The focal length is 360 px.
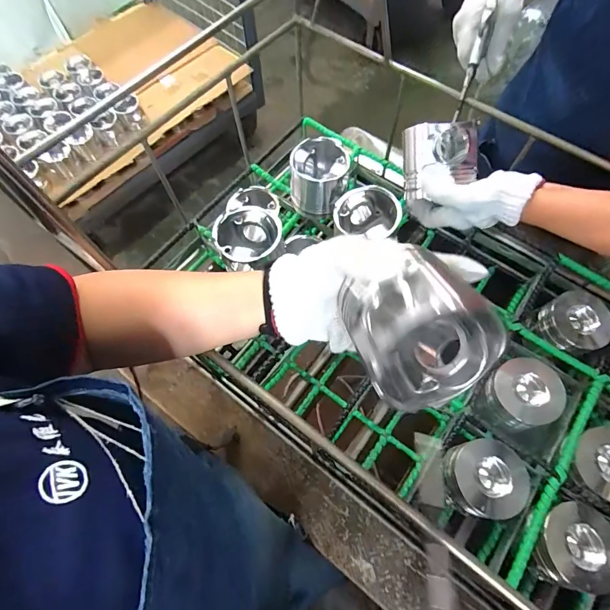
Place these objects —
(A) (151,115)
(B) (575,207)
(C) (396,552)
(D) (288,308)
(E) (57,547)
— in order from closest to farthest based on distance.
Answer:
(E) (57,547) < (D) (288,308) < (B) (575,207) < (C) (396,552) < (A) (151,115)

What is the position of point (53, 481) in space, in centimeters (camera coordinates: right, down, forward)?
(-11.2, 7.9, 16.3)

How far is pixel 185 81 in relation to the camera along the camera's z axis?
1.47m

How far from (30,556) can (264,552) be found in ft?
0.84

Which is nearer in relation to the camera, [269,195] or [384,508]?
[384,508]

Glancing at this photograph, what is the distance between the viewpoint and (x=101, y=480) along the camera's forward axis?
17.6 cm

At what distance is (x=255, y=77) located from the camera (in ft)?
5.04

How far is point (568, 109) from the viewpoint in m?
0.45

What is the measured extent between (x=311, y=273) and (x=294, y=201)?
0.38 metres

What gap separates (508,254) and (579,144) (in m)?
0.21

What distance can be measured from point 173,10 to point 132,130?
820 millimetres

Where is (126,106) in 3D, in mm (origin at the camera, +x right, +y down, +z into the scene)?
(-617, -684, 1304)

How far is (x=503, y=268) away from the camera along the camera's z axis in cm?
67.5

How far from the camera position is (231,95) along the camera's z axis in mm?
1522

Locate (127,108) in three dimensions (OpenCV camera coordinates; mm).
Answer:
(-613, -678, 1307)

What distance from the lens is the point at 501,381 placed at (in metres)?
0.53

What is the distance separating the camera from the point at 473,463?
47.3cm

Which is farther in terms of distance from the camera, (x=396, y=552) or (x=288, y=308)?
(x=396, y=552)

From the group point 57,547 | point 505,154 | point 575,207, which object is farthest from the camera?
point 505,154

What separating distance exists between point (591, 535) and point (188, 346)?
52.3 centimetres

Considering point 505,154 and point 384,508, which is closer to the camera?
point 384,508

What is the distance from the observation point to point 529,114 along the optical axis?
0.51 metres

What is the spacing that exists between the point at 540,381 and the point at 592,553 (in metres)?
0.21
